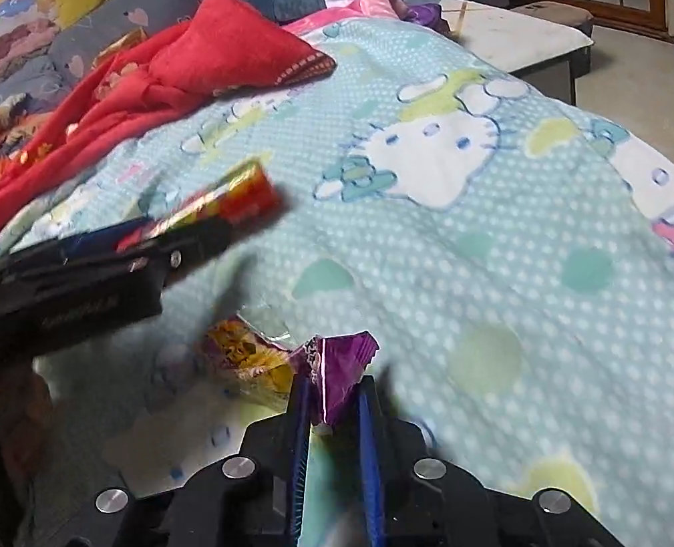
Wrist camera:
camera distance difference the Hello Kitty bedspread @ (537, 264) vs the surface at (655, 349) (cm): 3.9
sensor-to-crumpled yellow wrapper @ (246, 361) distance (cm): 14.3
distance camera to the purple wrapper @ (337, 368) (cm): 11.6
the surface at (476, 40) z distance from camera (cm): 62.6
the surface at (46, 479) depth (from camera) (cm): 14.8
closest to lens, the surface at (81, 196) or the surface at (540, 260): surface at (540, 260)
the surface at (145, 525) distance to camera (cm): 6.3
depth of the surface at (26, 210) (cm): 40.1
